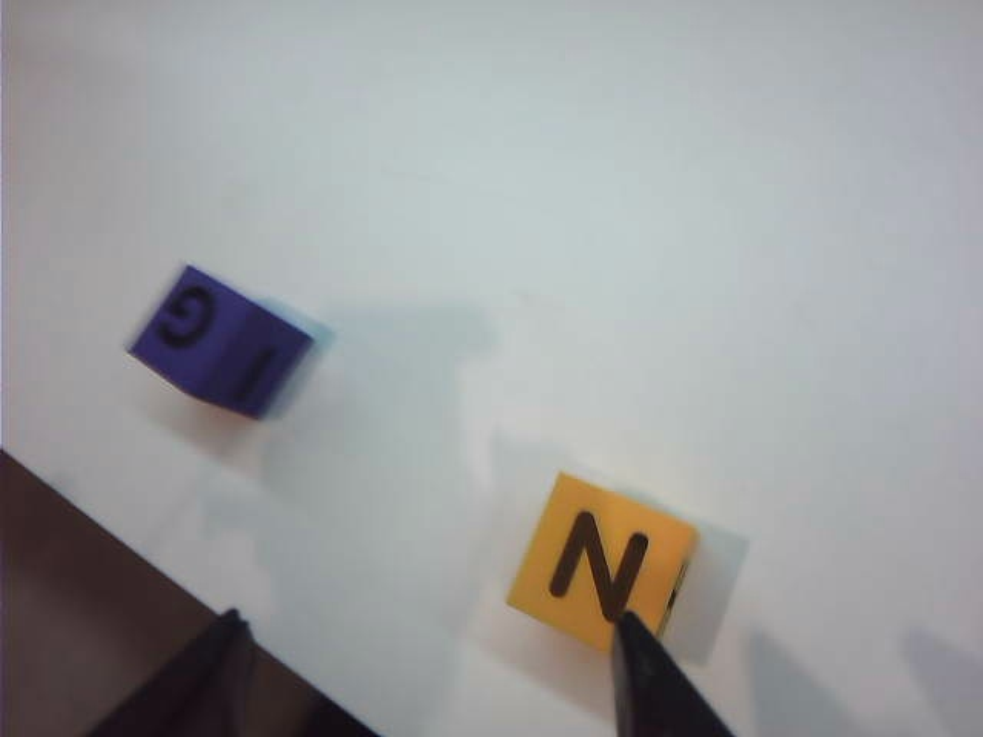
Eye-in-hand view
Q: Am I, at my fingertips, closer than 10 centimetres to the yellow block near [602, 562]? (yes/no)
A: no
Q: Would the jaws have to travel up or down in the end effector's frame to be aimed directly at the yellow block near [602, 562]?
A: down
